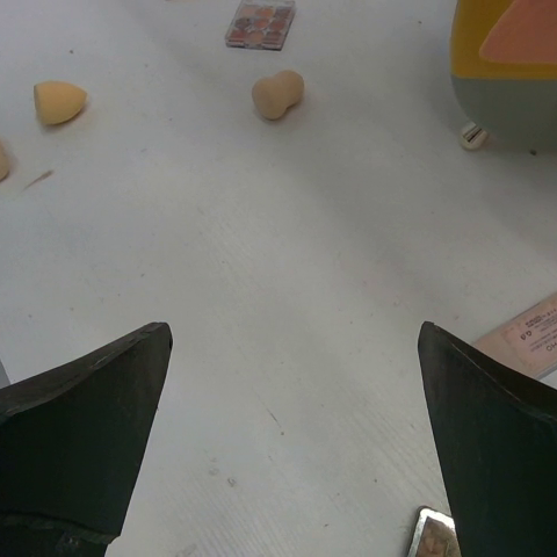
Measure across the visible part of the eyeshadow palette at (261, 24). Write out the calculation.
Physical span ≈ 6.9 cm
Edges: (232, 23), (289, 26)
Apparent span = √((289 − 232)² + (26 − 23)²) = 57 px
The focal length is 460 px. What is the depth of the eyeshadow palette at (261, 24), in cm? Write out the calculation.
Distance = focal length × physical span / apparent span = 460 × 6.9 / 57 = 55.7 cm
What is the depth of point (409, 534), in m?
0.293
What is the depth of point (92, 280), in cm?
40.0
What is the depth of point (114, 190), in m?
0.440
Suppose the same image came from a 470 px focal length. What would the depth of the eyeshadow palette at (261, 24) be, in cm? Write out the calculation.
Distance = focal length × physical span / apparent span = 470 × 6.9 / 57 = 56.9 cm
